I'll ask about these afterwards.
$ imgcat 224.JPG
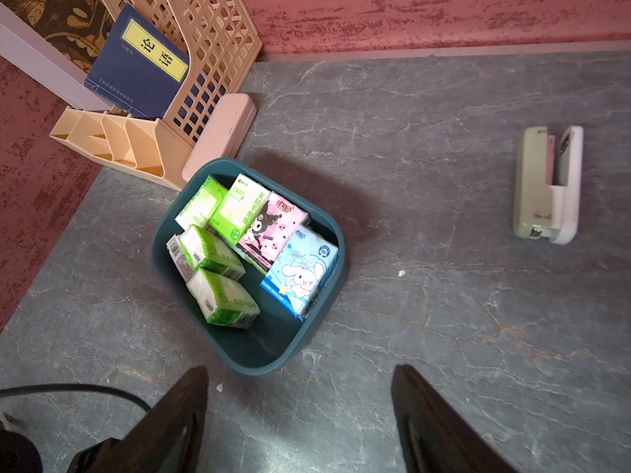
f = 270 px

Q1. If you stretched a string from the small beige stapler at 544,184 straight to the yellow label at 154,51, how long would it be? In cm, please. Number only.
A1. 53.7

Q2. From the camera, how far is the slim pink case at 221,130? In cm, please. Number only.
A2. 41.6

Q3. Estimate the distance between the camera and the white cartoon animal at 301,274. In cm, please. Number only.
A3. 25.5

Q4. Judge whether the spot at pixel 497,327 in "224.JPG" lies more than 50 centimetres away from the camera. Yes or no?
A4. No.

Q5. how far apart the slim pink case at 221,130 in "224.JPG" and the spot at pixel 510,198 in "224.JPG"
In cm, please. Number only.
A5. 39.3

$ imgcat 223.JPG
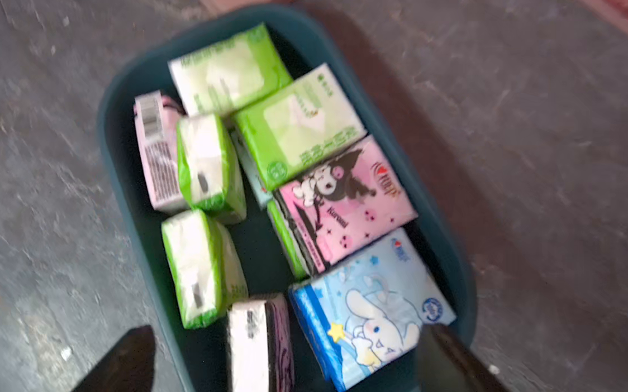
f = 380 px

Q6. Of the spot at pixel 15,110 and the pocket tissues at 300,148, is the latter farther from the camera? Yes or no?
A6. No.

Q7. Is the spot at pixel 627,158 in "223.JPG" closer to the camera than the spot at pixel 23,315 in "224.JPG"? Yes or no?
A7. Yes.

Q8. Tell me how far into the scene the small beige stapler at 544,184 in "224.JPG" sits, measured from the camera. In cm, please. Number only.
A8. 24.6

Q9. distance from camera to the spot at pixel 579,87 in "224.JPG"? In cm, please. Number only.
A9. 29.3

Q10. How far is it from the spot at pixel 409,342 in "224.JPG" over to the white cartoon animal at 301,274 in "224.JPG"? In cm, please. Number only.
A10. 12.0

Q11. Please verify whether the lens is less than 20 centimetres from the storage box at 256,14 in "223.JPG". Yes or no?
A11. No.

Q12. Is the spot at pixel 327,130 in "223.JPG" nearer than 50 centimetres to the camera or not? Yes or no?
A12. Yes.

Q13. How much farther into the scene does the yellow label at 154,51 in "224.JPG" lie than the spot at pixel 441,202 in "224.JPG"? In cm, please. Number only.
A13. 10.3

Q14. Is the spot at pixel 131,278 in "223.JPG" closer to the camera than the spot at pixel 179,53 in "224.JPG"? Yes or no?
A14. Yes.

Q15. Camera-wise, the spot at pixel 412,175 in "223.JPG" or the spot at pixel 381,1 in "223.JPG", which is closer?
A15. spot at pixel 412,175 in "223.JPG"

